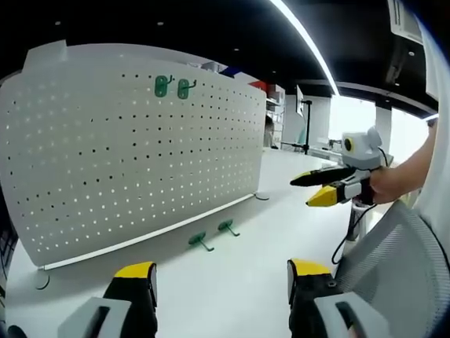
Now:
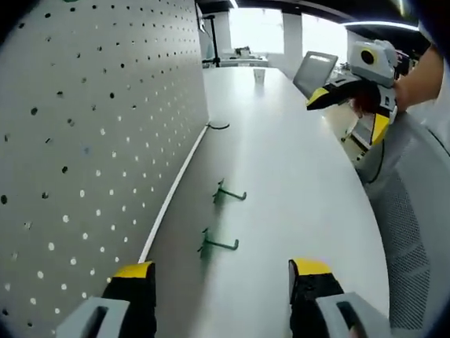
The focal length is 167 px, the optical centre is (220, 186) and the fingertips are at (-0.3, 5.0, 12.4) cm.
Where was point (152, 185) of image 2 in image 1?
[184, 205]
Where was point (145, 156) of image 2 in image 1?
[187, 189]
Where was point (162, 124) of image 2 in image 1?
[214, 177]
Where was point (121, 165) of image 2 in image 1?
[170, 185]
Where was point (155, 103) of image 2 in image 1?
[213, 163]
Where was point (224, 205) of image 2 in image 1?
[222, 233]
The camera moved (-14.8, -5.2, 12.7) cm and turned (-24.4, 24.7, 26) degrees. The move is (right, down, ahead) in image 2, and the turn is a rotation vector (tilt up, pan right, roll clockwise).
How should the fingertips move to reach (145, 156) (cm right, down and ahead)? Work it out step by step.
Same point in image 1: (187, 189)
Lens distortion: too large to triangulate
Depth by eye: about 18.7 cm
Right of the camera: about -9.1 cm
Down from the camera: about -3.6 cm
From the fingertips = (right, down, depth) - fingertips = (-9.1, -3.6, 18.7) - (-0.3, 5.0, 12.4) = (-8.8, -8.6, 6.3) cm
Is that point where the fingertips would close? no
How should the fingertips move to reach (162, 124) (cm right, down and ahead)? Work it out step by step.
Same point in image 1: (214, 177)
Lens distortion: too large to triangulate
Depth by eye: about 21.5 cm
Right of the camera: about -8.1 cm
Down from the camera: about -8.7 cm
From the fingertips = (right, down, depth) - fingertips = (-8.1, -8.7, 21.5) - (-0.3, 5.0, 12.4) = (-7.8, -13.7, 9.1) cm
Is that point where the fingertips would close? no
